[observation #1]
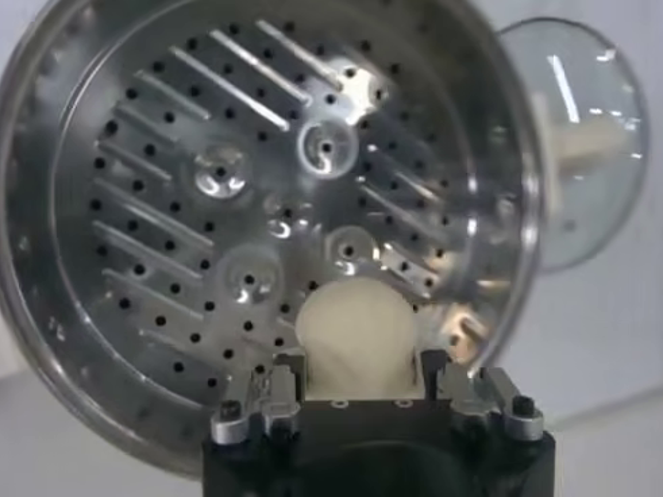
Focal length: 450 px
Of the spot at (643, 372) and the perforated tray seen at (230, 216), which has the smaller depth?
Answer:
Closer: the perforated tray seen at (230, 216)
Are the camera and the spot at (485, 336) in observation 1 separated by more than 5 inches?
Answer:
Yes.
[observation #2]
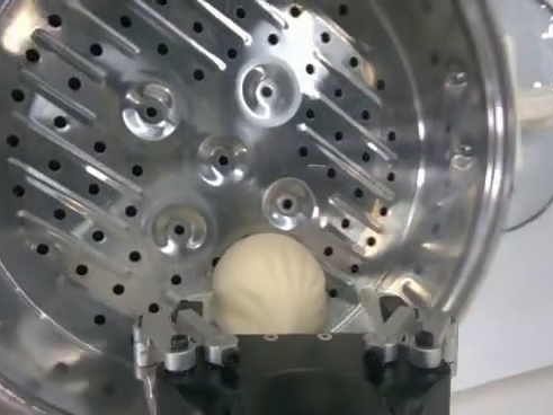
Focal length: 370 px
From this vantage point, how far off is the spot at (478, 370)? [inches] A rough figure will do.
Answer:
19 inches from the camera.
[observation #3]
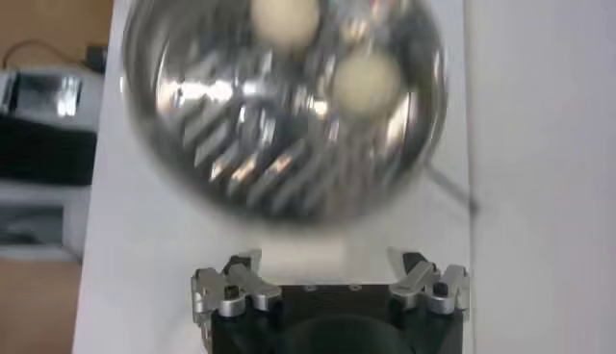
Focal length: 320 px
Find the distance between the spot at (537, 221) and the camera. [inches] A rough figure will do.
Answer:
Somewhere near 22 inches.
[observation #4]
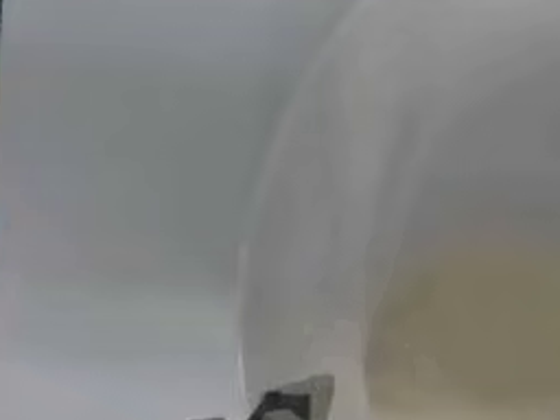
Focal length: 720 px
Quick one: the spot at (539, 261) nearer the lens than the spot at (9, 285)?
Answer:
Yes.
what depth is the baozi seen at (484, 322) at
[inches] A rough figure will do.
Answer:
It's 9 inches away.
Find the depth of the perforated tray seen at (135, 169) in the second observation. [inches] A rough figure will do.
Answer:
Its depth is about 9 inches.
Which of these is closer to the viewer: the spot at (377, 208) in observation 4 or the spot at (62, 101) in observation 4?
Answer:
the spot at (377, 208) in observation 4
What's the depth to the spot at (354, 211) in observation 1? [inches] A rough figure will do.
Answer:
Estimated at 12 inches.
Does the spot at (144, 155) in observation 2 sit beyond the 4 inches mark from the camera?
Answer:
Yes.
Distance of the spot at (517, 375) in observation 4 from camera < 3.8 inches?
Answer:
No.
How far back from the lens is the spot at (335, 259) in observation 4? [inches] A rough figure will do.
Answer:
Around 10 inches.
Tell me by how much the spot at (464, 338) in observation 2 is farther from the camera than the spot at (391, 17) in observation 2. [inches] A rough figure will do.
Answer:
It's 9 inches deeper.
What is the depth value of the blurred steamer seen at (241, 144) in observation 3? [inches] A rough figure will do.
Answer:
13 inches or so.
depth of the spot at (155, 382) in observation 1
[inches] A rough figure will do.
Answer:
It's 11 inches away.
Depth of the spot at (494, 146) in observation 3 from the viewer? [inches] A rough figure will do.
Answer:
Roughly 22 inches from the viewpoint.
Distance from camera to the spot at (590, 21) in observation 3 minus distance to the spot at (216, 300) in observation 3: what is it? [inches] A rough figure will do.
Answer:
Around 18 inches deeper.
